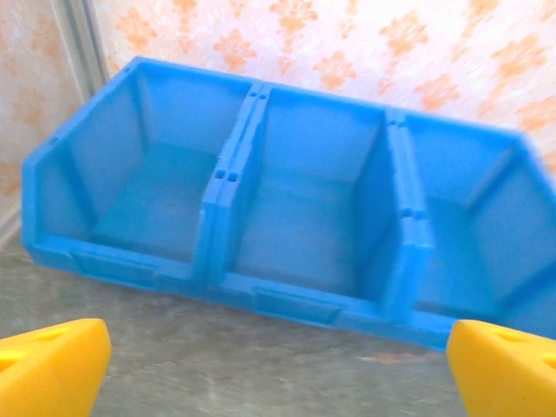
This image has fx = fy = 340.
the surface at column 300, row 111–the bin tray at column 304, row 218 distance:
5 inches.
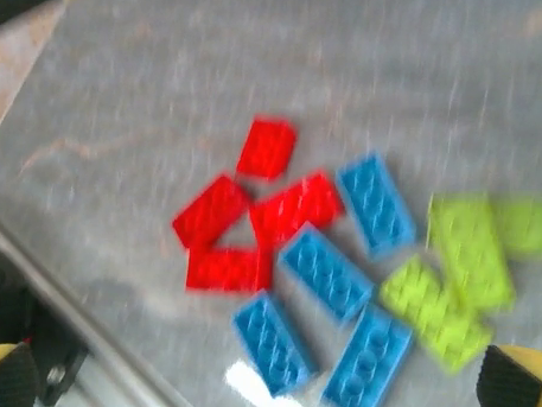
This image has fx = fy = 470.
the loose legos at column 325, row 273–the surface at column 358, row 140 distance:
4 inches.
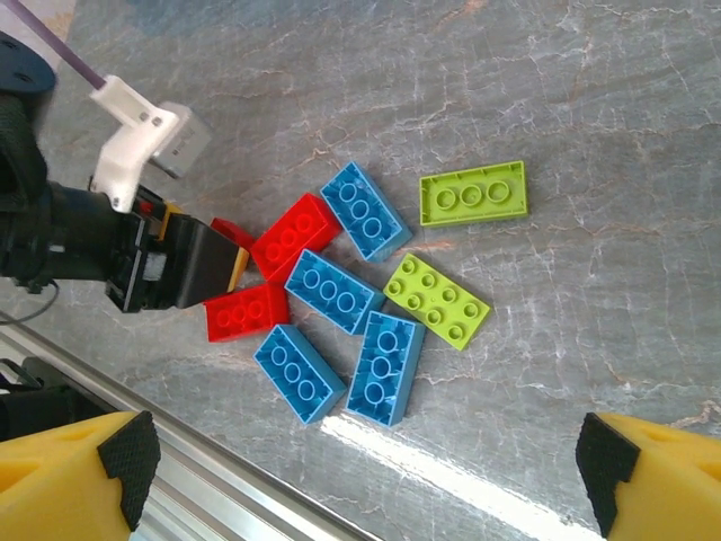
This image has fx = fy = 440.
the surface at column 270, row 318–the loose legos at column 339, row 293 distance:
2 inches.
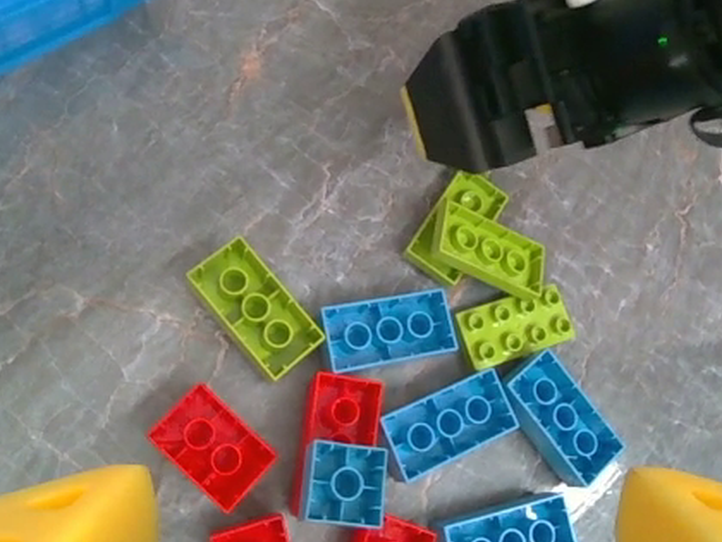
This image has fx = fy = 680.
the green bricks at column 489, row 253–the blue brick at column 511, row 541 distance:
6 inches.
